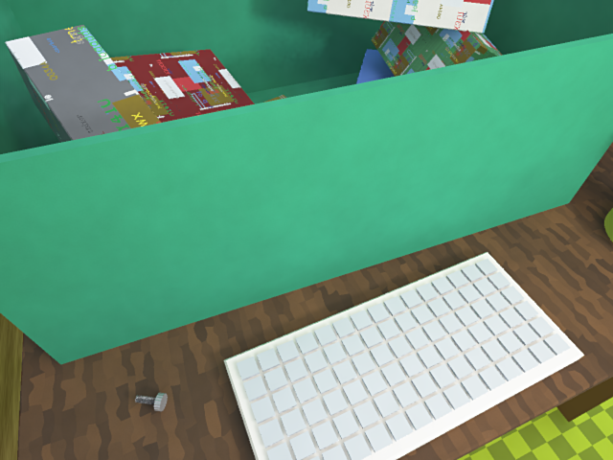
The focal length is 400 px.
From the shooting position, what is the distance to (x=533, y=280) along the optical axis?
0.429 meters

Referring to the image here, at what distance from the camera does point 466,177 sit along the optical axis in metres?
0.384

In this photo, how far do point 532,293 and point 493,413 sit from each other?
0.142 metres

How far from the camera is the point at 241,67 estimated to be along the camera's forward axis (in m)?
0.635

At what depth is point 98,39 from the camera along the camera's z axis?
0.536m

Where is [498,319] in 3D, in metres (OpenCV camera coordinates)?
(0.184, 0.086, 0.380)

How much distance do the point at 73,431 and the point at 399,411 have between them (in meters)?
0.272

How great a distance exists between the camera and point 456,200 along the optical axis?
40.7cm

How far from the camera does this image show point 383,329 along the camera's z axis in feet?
1.223

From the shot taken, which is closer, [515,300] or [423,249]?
[515,300]

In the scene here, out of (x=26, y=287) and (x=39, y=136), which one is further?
(x=39, y=136)

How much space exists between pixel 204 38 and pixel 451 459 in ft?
1.960

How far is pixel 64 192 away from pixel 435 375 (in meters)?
0.316

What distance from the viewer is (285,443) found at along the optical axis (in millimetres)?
309

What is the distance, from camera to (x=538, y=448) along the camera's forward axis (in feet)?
3.019

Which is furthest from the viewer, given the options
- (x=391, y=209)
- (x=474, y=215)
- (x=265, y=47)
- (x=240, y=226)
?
(x=265, y=47)

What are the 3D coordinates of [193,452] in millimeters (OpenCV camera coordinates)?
(-91, 179, 320)
